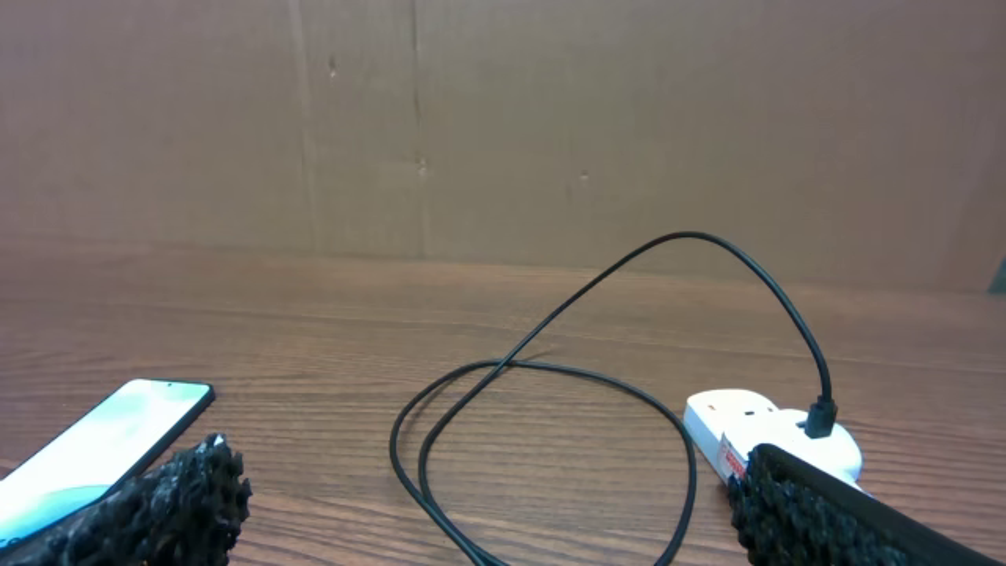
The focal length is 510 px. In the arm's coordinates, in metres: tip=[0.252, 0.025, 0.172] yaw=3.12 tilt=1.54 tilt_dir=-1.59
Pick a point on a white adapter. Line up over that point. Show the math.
White adapter: pixel (725, 431)
Going straight down, the gripper lands: below the picture
Gap right in the picture: about 0.137 m
Gap up in the picture: about 0.163 m
Picture right, in the arm's axes = (cos(yaw), sin(yaw)) = (cos(3.12), sin(3.12)) = (-1.000, 0.022)
Picture up, in the arm's axes = (-sin(yaw), cos(yaw)) = (-0.022, -1.000)
Move = gap right * picture right + gap up * picture up = 0.137 * (-1.000, 0.022) + 0.163 * (-0.022, -1.000) = (-0.141, -0.160) m
Target = tip + move = (0.252, 0.025) + (-0.141, -0.160) = (0.111, -0.135) m
Distance to move = sqrt((-0.141)^2 + (-0.160)^2) = 0.213 m
Lined up before the move (within 0.02 m)? 0.213 >= 0.02, so no
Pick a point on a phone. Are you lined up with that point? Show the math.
Phone: pixel (110, 445)
Going straight down, the gripper lands: below the picture
Gap right in the picture: about -0.260 m
Gap up in the picture: about 0.185 m
Picture right, in the arm's axes = (cos(yaw), sin(yaw)) = (cos(3.12), sin(3.12)) = (-1.000, 0.022)
Picture up, in the arm's axes = (-sin(yaw), cos(yaw)) = (-0.022, -1.000)
Move = gap right * picture right + gap up * picture up = -0.260 * (-1.000, 0.022) + 0.185 * (-0.022, -1.000) = (0.256, -0.191) m
Target = tip + move = (0.252, 0.025) + (0.256, -0.191) = (0.508, -0.166) m
Distance to move = sqrt(0.256^2 + (-0.191)^2) = 0.319 m
Lined up (within 0.02 m)? 0.319 >= 0.02, so no
